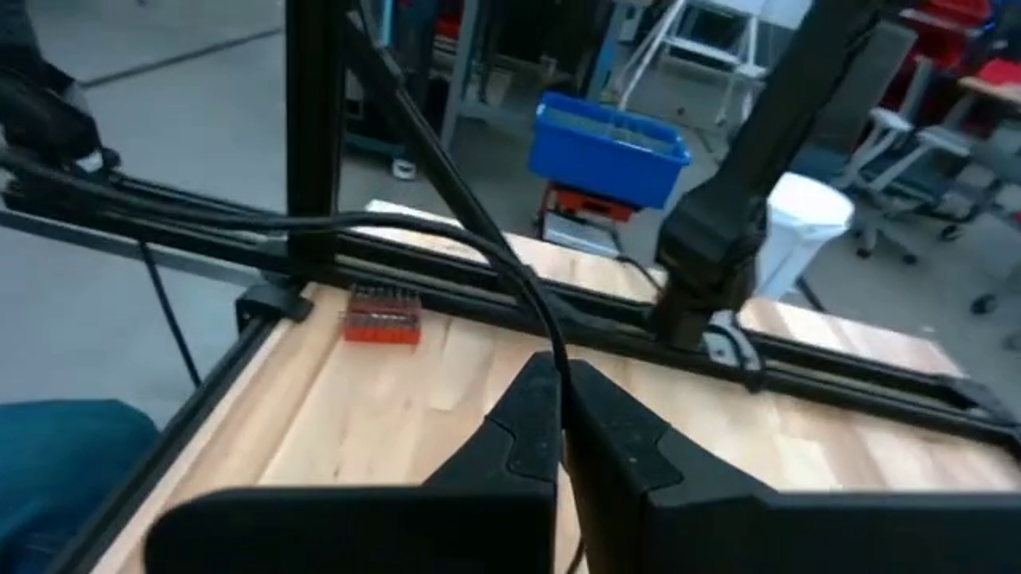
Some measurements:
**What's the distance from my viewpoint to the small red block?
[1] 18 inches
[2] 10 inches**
1

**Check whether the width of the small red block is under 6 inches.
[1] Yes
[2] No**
1

